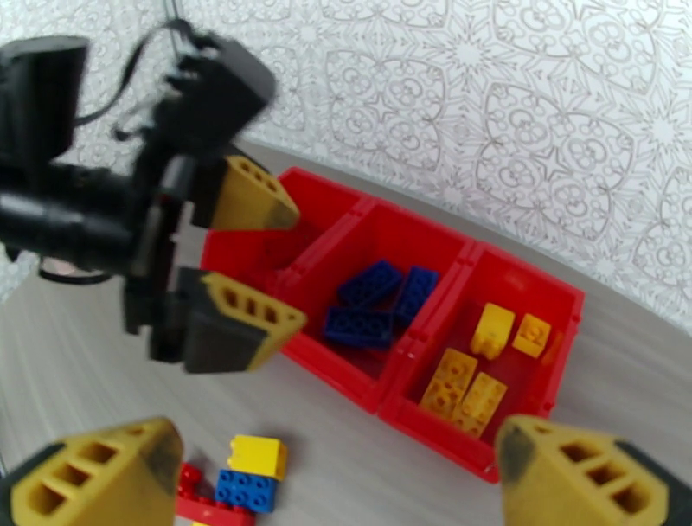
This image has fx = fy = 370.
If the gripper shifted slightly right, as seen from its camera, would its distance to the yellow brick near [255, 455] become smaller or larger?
larger
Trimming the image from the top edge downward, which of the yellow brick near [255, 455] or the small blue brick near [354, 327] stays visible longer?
the yellow brick
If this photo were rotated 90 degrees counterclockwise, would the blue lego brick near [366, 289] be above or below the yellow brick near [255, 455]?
above
